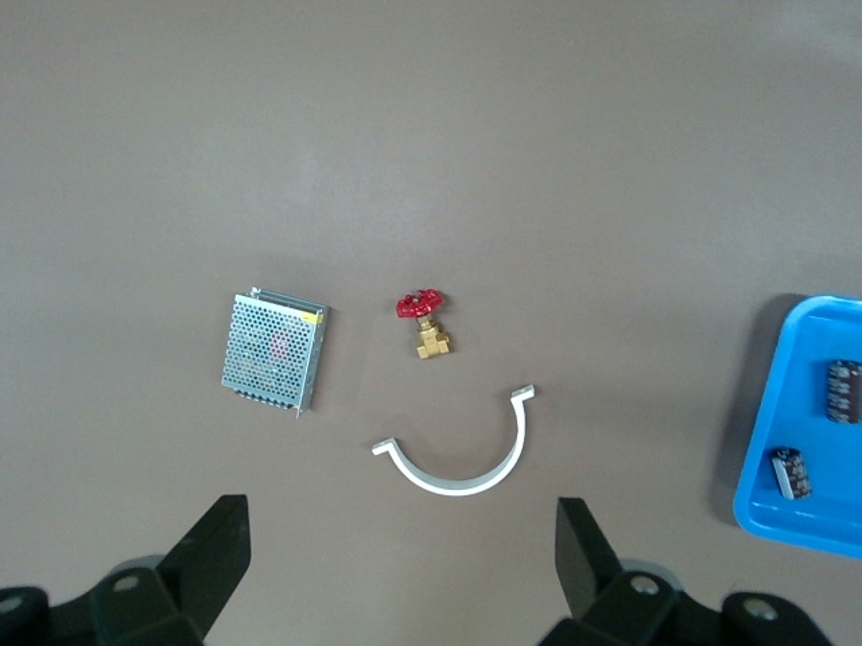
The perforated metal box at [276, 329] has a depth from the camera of 591mm.
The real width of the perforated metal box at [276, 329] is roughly 108mm.
